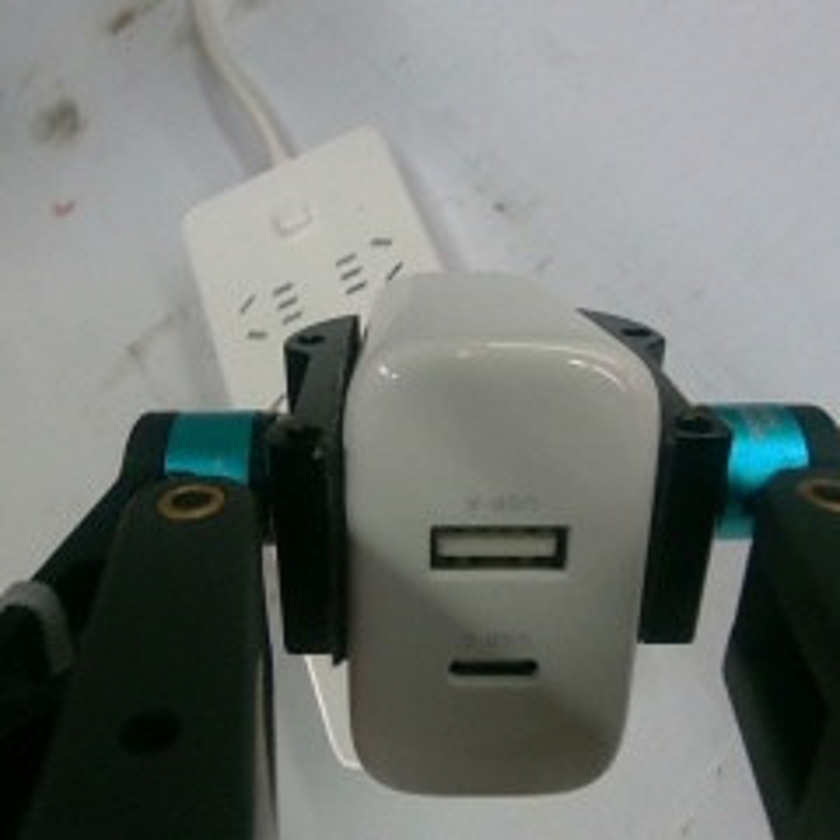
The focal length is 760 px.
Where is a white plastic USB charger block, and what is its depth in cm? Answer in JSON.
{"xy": [502, 411], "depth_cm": 7.9}
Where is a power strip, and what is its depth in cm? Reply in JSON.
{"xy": [299, 239], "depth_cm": 28.1}
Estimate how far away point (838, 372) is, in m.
0.247
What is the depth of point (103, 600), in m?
0.063
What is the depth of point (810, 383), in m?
0.248
